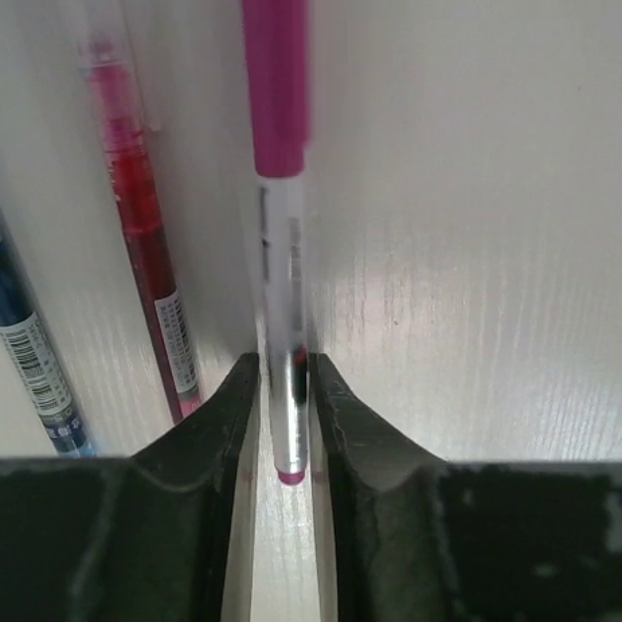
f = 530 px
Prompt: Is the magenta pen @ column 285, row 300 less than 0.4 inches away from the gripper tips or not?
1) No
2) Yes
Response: 1

